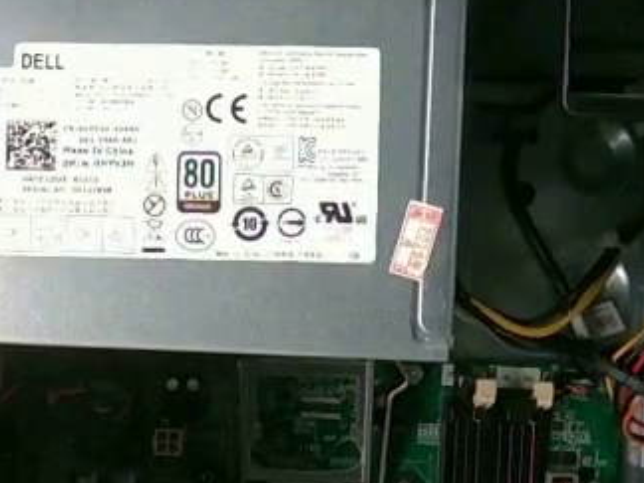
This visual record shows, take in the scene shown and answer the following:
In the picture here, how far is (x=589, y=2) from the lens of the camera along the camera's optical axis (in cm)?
16.3

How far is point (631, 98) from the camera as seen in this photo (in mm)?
162

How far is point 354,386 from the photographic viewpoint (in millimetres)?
293

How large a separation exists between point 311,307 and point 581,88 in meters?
0.070

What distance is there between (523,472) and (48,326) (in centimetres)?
19.9

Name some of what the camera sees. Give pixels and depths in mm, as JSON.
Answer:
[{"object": "square metal-framed socket", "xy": [307, 426], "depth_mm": 292}, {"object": "grey power supply", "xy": [146, 132], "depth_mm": 158}]

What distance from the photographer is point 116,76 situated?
0.519 ft

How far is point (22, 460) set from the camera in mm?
289

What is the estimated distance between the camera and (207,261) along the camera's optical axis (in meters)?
0.156

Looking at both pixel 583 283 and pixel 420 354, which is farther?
pixel 583 283

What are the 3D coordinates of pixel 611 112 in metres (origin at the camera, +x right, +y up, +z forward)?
(0.058, 0.026, 0.163)

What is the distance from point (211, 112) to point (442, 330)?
63 mm

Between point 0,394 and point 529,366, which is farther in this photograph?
point 529,366

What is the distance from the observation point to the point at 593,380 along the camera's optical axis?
0.290m

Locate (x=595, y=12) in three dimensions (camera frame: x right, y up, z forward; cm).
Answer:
(5.4, 4.5, 16.3)

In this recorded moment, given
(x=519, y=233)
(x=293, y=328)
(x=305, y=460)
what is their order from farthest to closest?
(x=519, y=233) → (x=305, y=460) → (x=293, y=328)

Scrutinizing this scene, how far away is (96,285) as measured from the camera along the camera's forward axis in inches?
6.11

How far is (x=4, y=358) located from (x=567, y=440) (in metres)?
0.208
